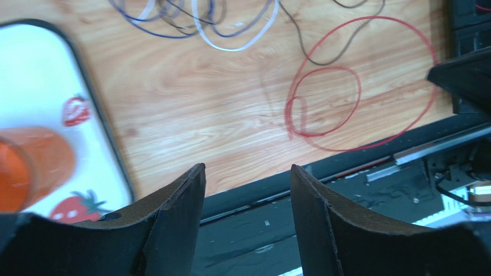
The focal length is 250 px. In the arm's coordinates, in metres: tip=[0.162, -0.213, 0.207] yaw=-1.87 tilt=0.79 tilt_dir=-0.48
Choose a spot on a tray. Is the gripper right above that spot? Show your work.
Tray: at (40, 69)
Spot straight below the gripper: (224, 140)
Offset right in the picture ≈ -0.215 m
Offset up in the picture ≈ 0.086 m
Picture right, in the arm's axes = (cos(yaw), sin(yaw)) = (cos(-1.87), sin(-1.87)) = (-0.295, -0.956)
Picture up, in the arm's axes = (-sin(yaw), cos(yaw)) = (0.956, -0.295)
Move = offset right · picture right + offset up · picture up = -0.215 · (-0.295, -0.956) + 0.086 · (0.956, -0.295) = (0.146, 0.180) m
Target = tip + move = (0.162, -0.213) + (0.146, 0.180) = (0.308, -0.033) m
Length of the move = √(0.146² + 0.180²) = 0.232 m
Lined up (within 0.02 m)? 0.232 ≥ 0.02, so no
